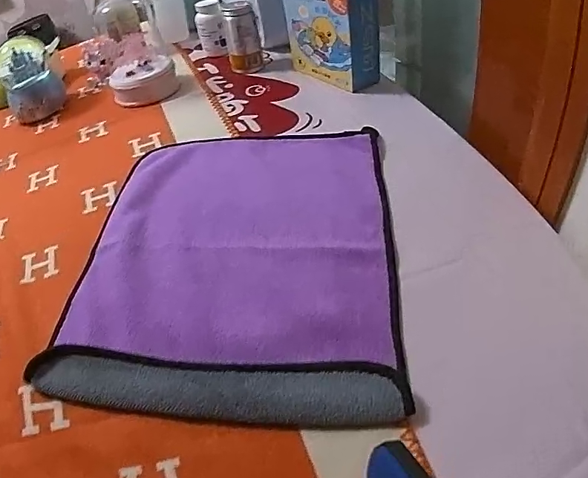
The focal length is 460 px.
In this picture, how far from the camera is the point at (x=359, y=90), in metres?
0.636

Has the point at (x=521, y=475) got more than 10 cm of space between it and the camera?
Yep

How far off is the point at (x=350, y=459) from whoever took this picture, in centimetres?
27.9

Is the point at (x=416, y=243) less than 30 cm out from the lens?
Nope

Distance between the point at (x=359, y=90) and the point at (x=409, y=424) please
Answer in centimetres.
48.2

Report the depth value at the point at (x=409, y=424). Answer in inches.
11.6

